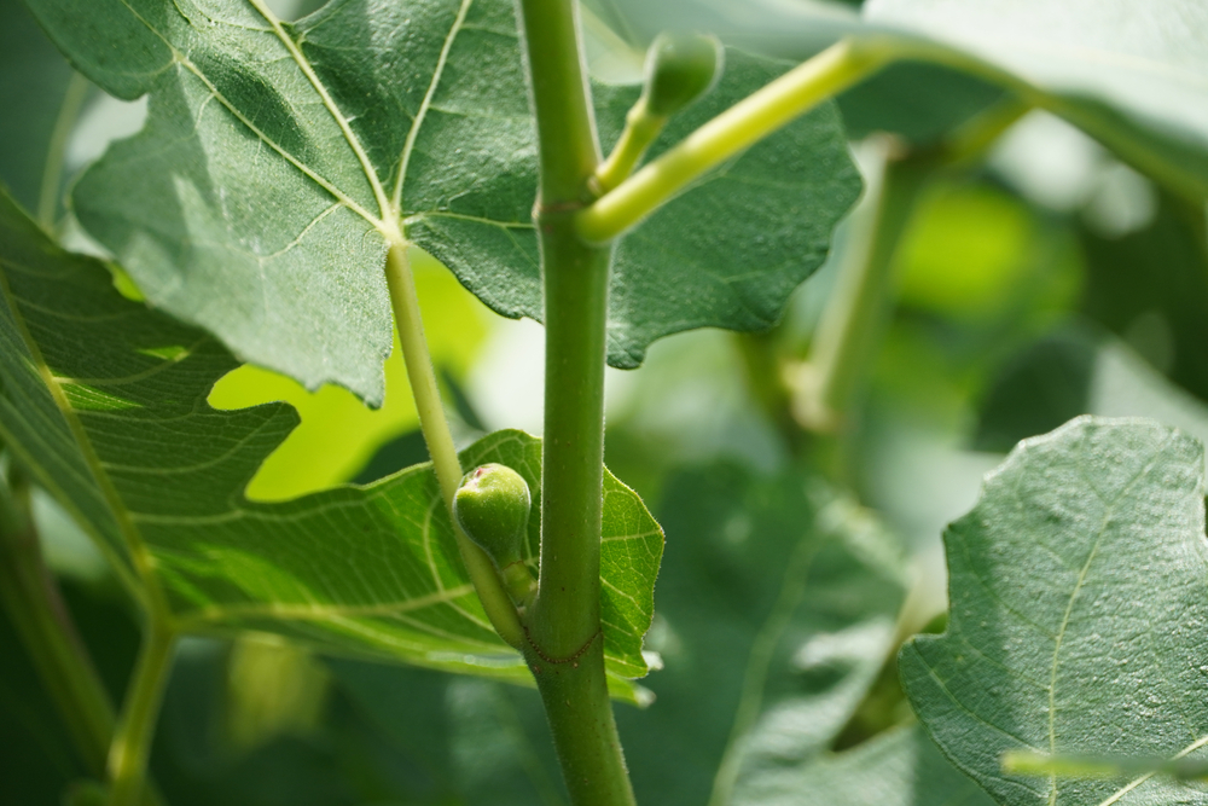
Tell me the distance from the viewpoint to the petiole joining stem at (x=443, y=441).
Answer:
Approximately 0.267 m
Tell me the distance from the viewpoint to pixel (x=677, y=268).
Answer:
Approximately 0.295 m
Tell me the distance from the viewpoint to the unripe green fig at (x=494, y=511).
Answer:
Approximately 0.251 m
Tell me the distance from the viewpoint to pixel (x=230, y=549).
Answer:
Approximately 0.312 m
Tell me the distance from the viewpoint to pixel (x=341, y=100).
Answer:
Approximately 0.280 m
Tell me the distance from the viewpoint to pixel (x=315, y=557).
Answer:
Approximately 0.304 m
